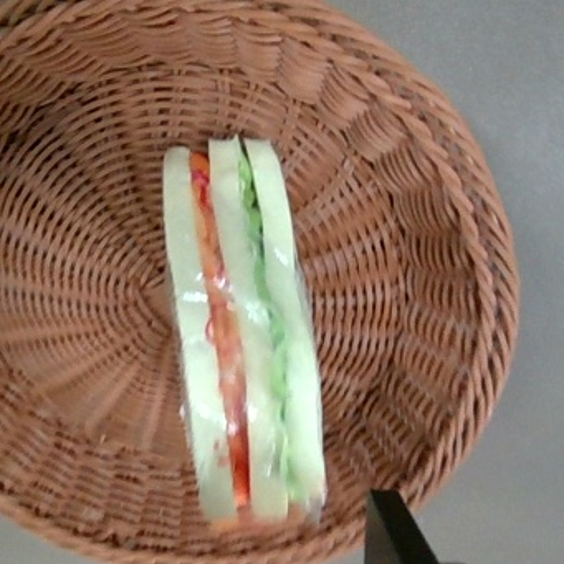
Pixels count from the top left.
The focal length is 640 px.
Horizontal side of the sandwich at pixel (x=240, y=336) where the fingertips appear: left
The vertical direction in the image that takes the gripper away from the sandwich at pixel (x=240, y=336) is down.
